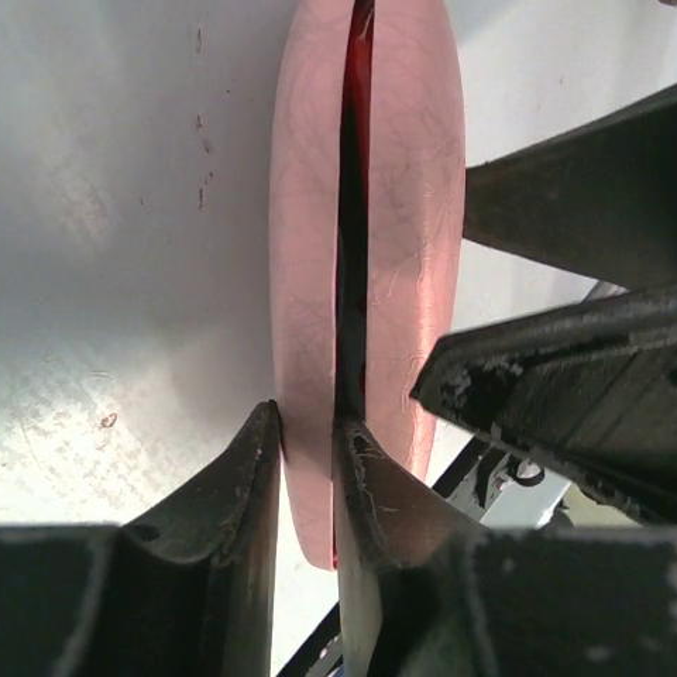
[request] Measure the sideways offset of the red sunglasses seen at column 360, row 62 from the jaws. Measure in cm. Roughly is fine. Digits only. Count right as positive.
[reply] 1
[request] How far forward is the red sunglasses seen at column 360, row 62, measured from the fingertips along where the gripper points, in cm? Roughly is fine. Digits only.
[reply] 3
